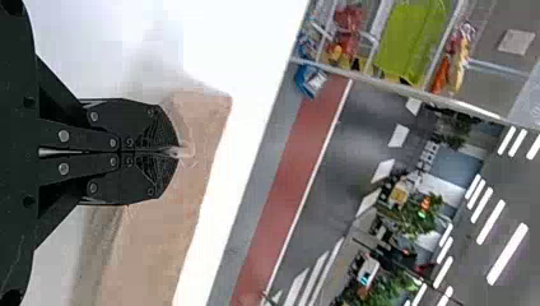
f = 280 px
Estimate the depth separation of the surface at (219, 227) relative to the surface at (96, 15). Reply in plain English. That's about 32cm.
Let me know the depth of the surface at (280, 60). Reply in plain English. 51cm.
Which is the closer of the two, the surface at (376, 96) or the surface at (394, 209)? Reply in plain English. Pretty sure it's the surface at (376, 96).
What's the depth to the surface at (431, 216)? Reply in plain English. Maybe 854cm.
How far back from the lens is the surface at (350, 65)? Reply in plain English. The depth is 212cm.
What's the spatial distance between the surface at (376, 96) and the surface at (394, 209)? Reply in plain English. The distance is about 551cm.
